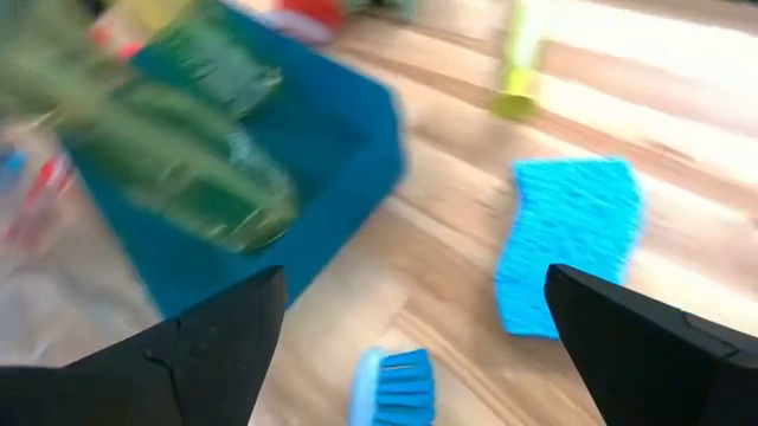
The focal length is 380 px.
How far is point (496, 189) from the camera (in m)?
0.253
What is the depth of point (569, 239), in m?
0.213
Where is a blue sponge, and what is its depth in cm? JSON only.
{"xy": [569, 241], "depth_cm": 21.3}
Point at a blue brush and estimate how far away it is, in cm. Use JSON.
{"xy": [394, 385], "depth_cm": 20.0}
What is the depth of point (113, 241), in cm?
34.6
